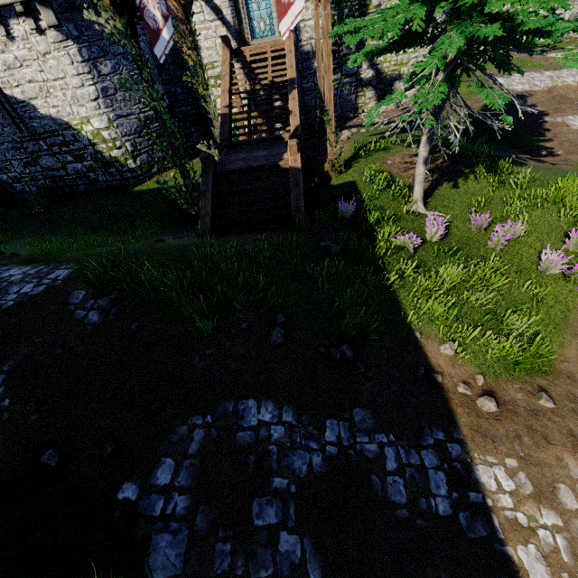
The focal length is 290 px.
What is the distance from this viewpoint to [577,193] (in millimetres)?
8102

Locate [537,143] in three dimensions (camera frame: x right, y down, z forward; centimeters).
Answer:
(1127, -660, 1309)

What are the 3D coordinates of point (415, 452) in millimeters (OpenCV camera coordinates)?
(2020, 2596, 4602)

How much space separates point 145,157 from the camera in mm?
17234

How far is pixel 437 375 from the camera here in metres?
5.53

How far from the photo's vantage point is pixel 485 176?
34.1ft

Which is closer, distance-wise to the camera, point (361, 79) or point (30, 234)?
point (30, 234)

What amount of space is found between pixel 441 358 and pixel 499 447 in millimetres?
1636

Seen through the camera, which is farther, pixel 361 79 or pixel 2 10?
pixel 361 79

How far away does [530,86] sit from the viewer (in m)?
17.3

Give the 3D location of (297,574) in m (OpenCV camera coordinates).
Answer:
(0.10, 3.37, 3.41)

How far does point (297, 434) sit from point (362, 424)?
3.66ft

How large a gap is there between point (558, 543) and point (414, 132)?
657 inches

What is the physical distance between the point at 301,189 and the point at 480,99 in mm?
15909

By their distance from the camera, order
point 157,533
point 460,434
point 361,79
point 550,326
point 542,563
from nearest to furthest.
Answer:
point 157,533 → point 542,563 → point 460,434 → point 550,326 → point 361,79

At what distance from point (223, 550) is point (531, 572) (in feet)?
12.9

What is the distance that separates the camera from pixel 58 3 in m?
12.4

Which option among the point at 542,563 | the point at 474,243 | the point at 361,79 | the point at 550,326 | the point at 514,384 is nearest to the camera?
the point at 542,563

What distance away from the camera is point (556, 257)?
6859 mm

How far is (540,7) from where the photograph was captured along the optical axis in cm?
523

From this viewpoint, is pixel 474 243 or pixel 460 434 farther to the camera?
pixel 474 243

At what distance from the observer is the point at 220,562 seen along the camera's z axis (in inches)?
132

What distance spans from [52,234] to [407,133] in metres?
18.2
